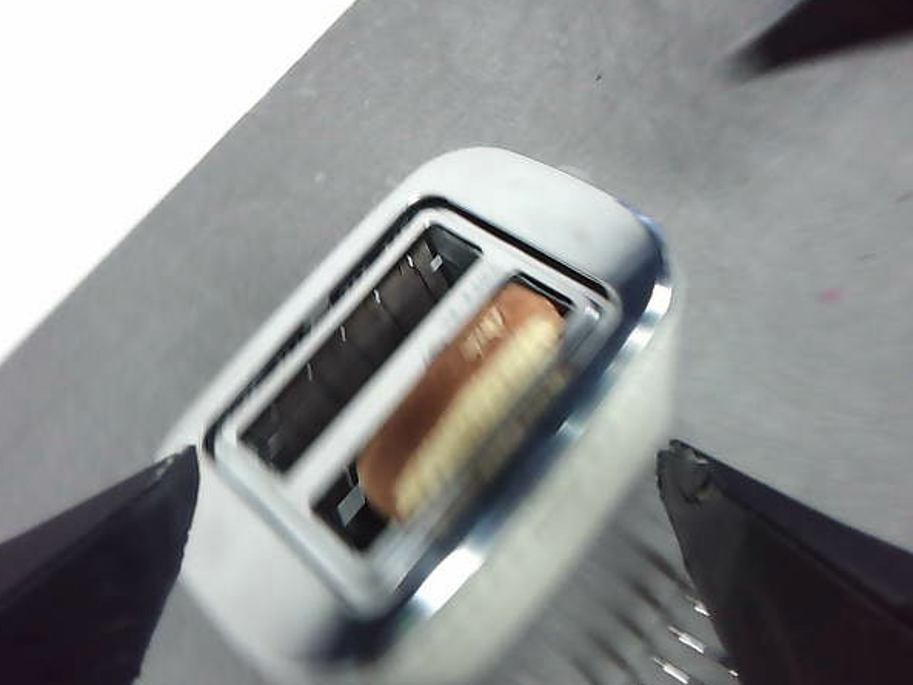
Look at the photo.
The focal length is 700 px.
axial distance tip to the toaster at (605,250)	183 millimetres
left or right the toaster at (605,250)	right
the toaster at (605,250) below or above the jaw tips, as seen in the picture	above
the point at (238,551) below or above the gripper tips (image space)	below
